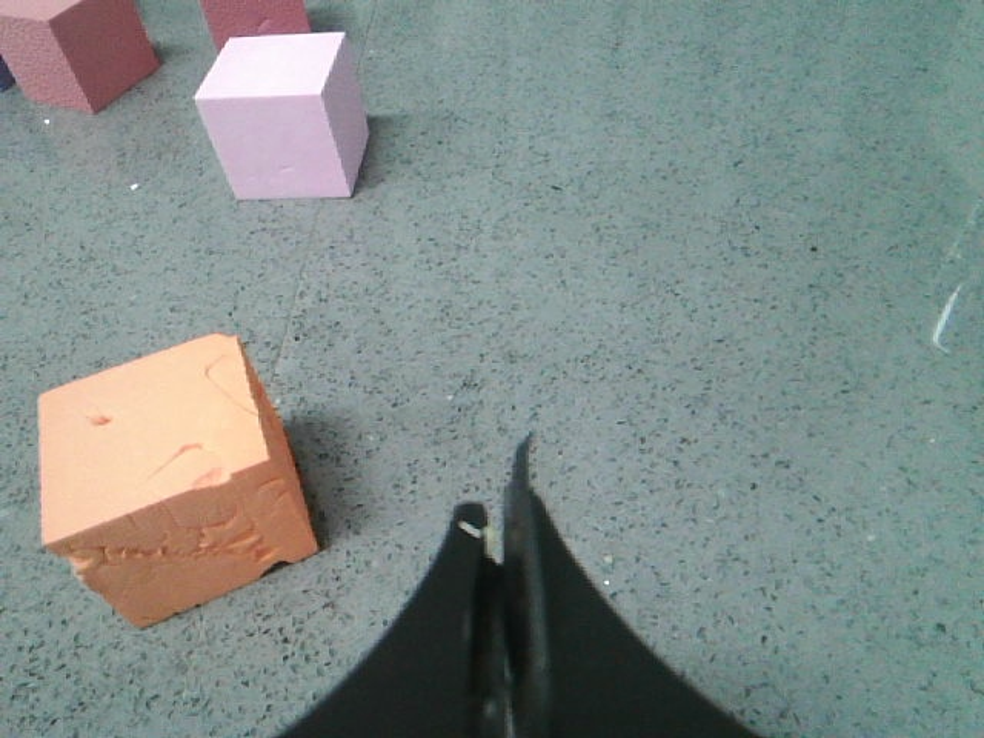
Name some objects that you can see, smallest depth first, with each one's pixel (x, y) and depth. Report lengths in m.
- orange block: [169, 483]; 0.218 m
- pink block: [283, 116]; 0.365 m
- pink block: [80, 54]; 0.459 m

